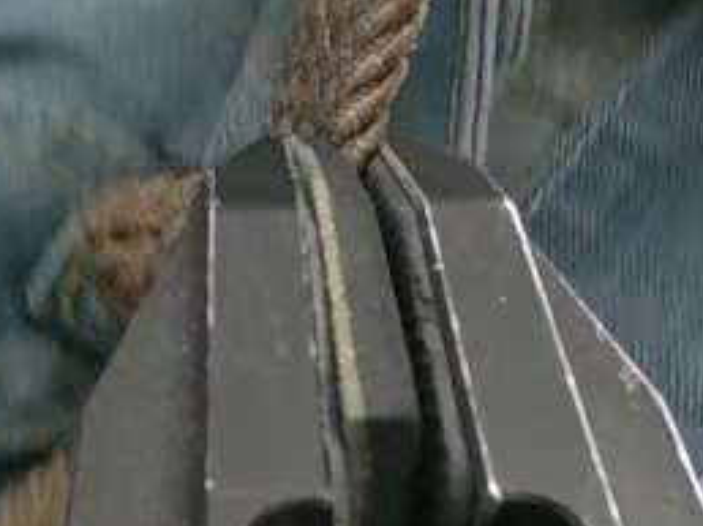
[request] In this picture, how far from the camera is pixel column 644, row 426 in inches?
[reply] 2.5 in
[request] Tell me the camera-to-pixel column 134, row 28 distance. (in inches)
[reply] 6.1 in
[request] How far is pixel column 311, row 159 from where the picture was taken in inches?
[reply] 3.2 in
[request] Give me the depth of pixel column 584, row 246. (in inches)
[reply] 5.8 in
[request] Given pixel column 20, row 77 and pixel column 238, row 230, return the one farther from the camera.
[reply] pixel column 20, row 77
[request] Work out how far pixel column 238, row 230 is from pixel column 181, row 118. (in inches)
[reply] 3.2 in
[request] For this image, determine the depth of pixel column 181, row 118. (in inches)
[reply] 5.8 in
